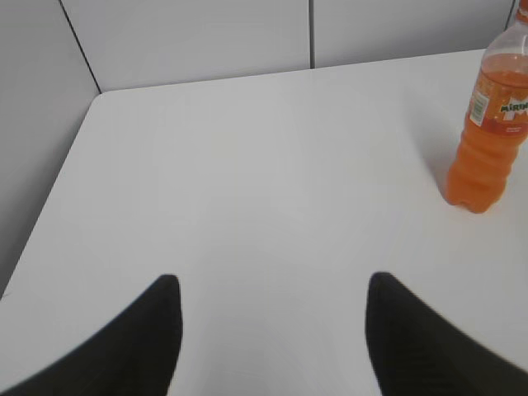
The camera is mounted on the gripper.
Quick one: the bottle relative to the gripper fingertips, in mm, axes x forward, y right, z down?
274, 221, -89
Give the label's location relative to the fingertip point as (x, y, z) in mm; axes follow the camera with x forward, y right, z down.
260, 214, -109
